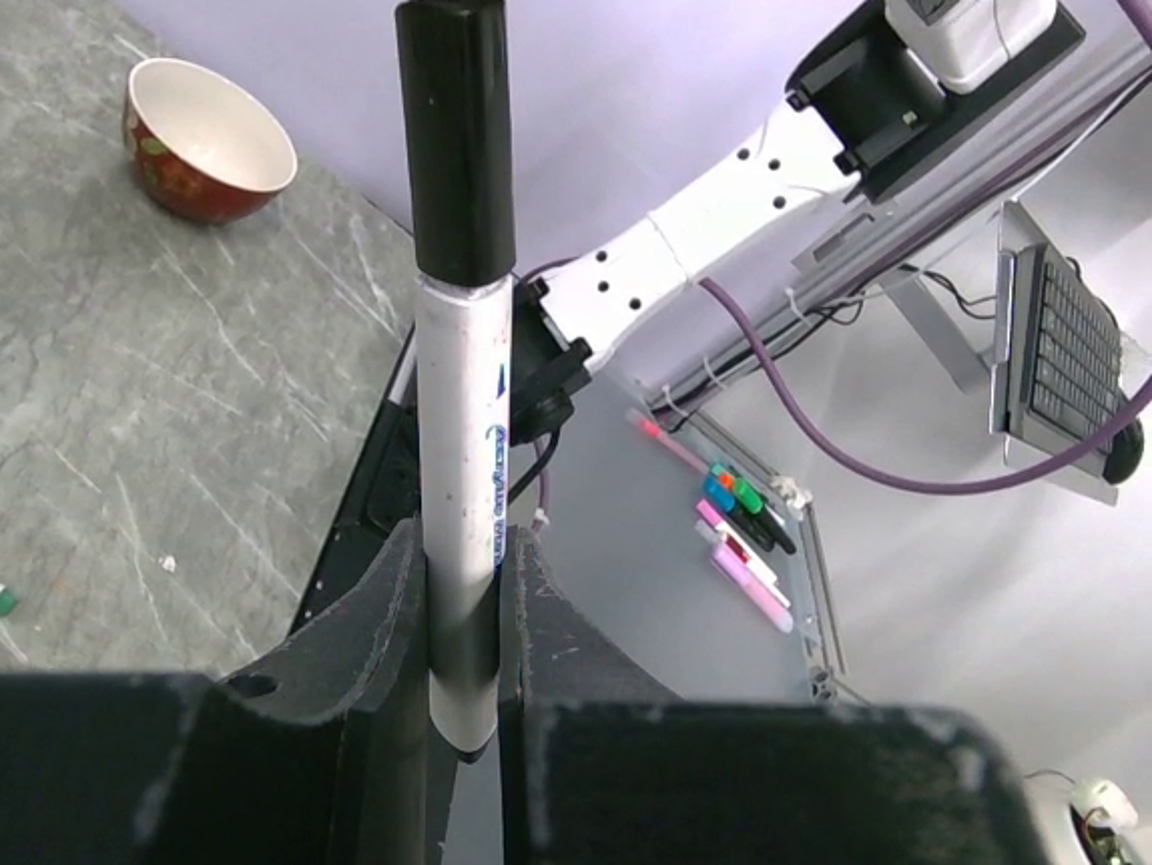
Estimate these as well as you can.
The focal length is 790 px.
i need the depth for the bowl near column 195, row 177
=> Estimated at 49.3 cm.
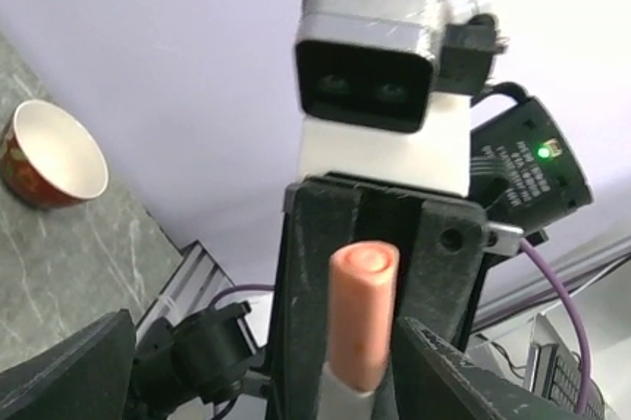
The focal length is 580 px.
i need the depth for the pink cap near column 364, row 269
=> Estimated at 10.6 cm.
